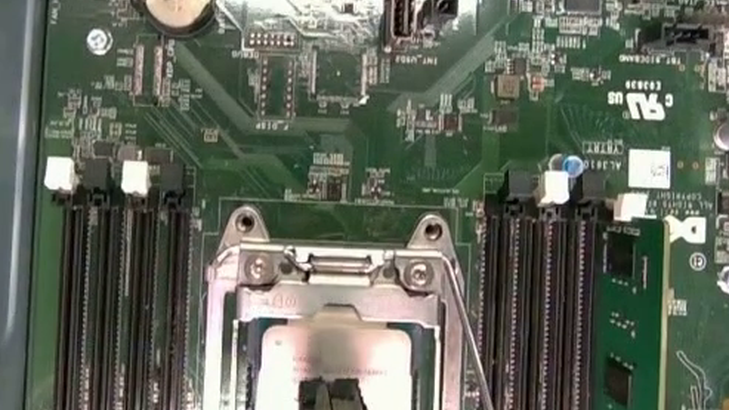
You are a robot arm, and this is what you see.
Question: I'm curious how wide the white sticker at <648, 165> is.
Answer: About 1.3 cm

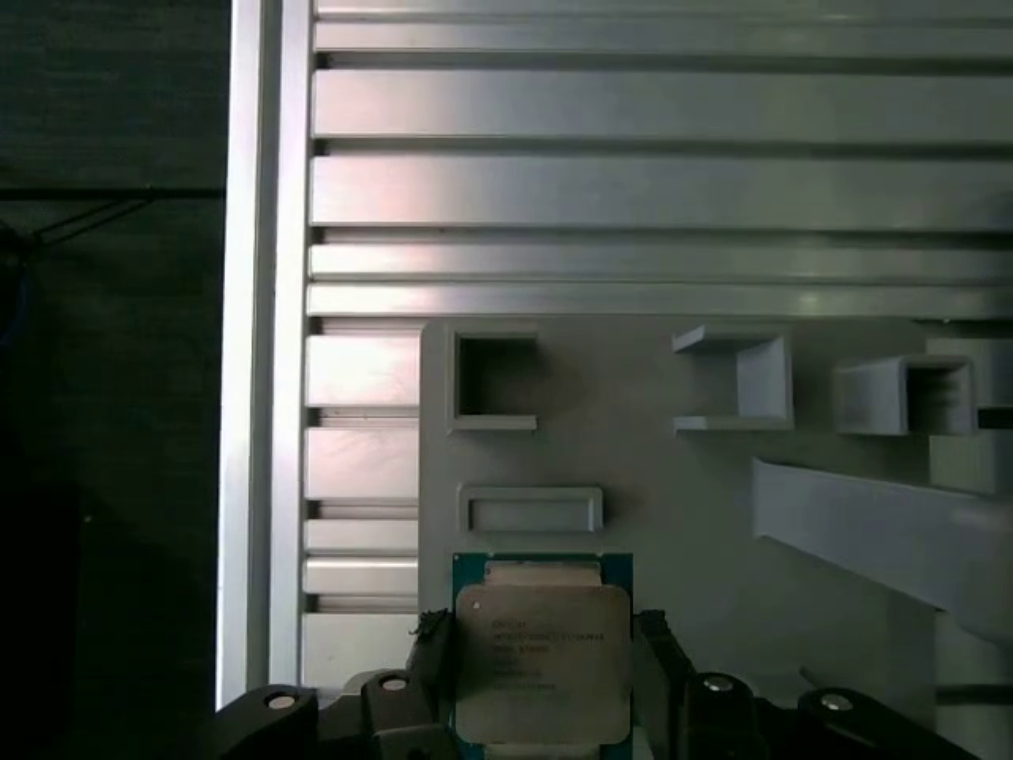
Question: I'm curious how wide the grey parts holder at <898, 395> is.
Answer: About 2.8 cm

